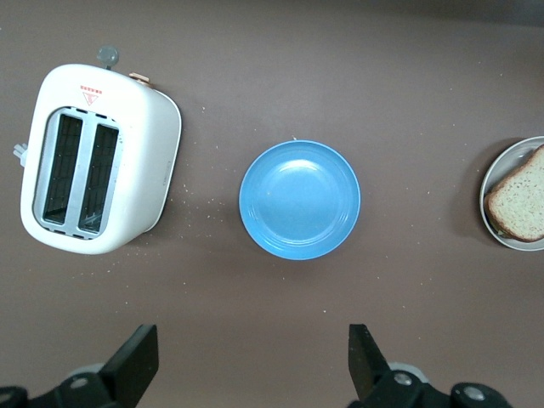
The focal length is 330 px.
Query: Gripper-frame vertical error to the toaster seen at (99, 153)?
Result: Up by 10.6 centimeters.
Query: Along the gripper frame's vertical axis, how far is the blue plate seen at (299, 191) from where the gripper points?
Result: Up by 5.5 centimeters.
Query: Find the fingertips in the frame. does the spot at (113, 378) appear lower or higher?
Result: Lower.
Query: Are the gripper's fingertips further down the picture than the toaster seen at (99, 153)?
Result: Yes.
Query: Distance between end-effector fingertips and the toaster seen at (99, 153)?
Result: 32.5 centimeters.
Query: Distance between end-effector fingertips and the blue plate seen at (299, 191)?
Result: 40.1 centimeters.
